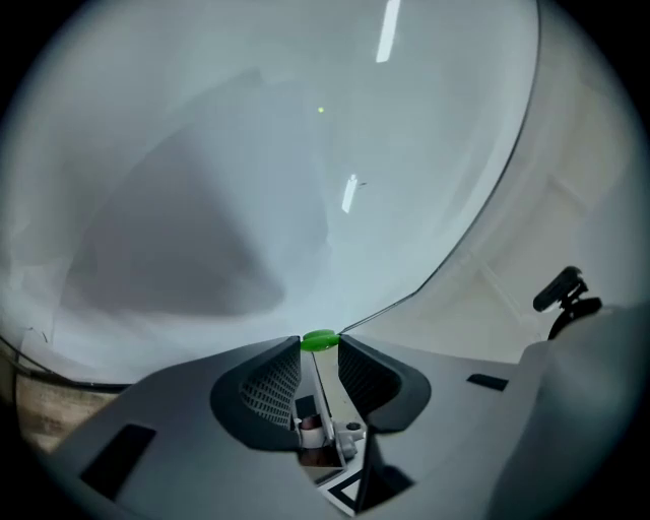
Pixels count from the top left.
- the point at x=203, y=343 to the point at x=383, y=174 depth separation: 0.04 m.
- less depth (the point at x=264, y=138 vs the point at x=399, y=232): The point at x=264, y=138.
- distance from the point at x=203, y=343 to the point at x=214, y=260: 0.11 m.
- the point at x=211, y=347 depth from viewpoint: 0.13 m.
